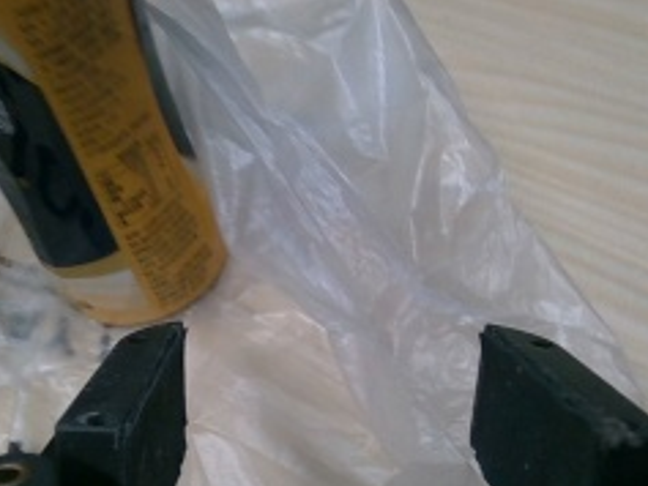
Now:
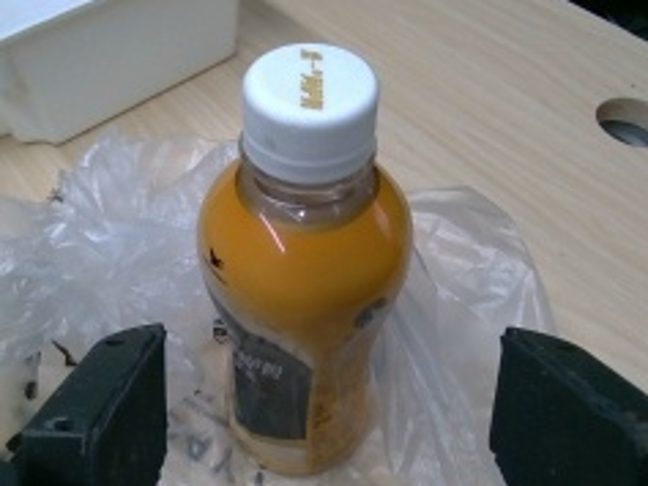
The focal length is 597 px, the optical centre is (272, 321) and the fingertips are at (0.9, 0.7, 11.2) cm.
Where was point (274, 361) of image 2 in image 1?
out of view
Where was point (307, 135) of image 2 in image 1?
out of view
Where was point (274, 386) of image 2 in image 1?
[21, 153]
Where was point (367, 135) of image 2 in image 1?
out of view
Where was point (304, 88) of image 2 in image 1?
out of view
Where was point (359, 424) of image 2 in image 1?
[206, 230]
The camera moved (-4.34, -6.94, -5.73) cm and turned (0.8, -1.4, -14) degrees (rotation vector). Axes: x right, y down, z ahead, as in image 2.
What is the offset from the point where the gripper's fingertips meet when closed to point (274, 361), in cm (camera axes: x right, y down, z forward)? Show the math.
Same point in image 1: out of view, so can't triangulate
Depth ≈ 17.6 cm
Right of the camera = (x − centre x) × depth / focal length = (274 − 272) × 17.6 / 597 = 0.1 cm
Down from the camera = (y − centre y) × depth / focal length = (361 − 321) × 17.6 / 597 = 1.2 cm
From the fingertips = (right, down, depth) − fingertips = (0.1, 1.2, 17.6) − (0.9, 0.7, 11.2) = (-0.8, 0.5, 6.4) cm
Would closing now pinch that exact spot? no
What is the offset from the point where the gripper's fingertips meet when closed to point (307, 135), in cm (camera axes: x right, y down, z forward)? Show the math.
Same point in image 1: out of view, so can't triangulate
Depth ≈ 12.3 cm
Right of the camera = (x − centre x) × depth / focal length = (307 − 272) × 12.3 / 597 = 0.7 cm
Down from the camera = (y − centre y) × depth / focal length = (135 − 321) × 12.3 / 597 = -3.8 cm
From the fingertips = (right, down, depth) − fingertips = (0.7, -3.8, 12.3) − (0.9, 0.7, 11.2) = (-0.2, -4.5, 1.1) cm
Would closing now pinch that exact spot? no
